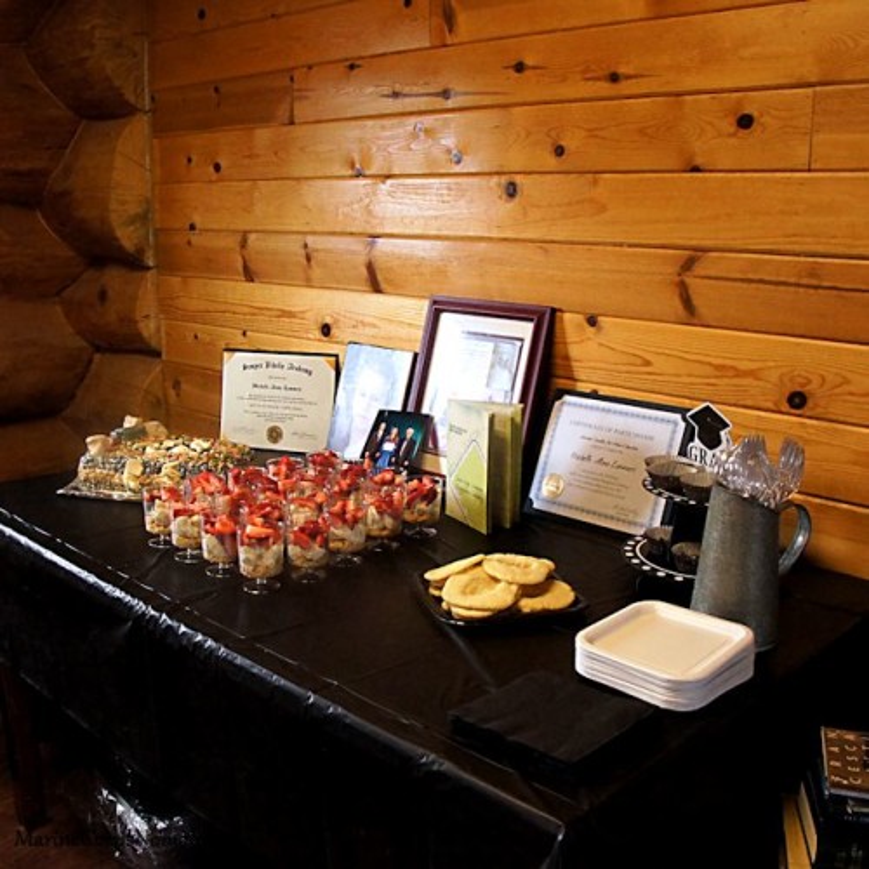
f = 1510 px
For the log: distance between the metal pitcher at [746, 562] and the green book at [470, 464]? Answer in a sentence.
Answer: In the real scene, the metal pitcher at [746, 562] and the green book at [470, 464] are separated by 2 ft, point to point.
How far back from the lens is the green book at [470, 464]? Answer in a sentence.
Answer: The green book at [470, 464] lies at roughly 8 ft from the camera.
Give me the depth of the spot at pixel [504, 713]. Answer in a sentence.
Answer: Relative to the camera, the spot at pixel [504, 713] sits at a depth of 6 ft.
farther from camera: the cookie platter at [497, 591] than the spot at pixel [560, 47]? Write 1 for yes and 0 for no.
Answer: 0
Given 11 ft, is the framed diploma at [603, 459] nearer the camera than that? Write 1 for yes and 0 for no.
Answer: 1
Depth reading at the metal pitcher? Answer in a sentence.
Answer: Looking through the camera, the metal pitcher is about 7 ft away.
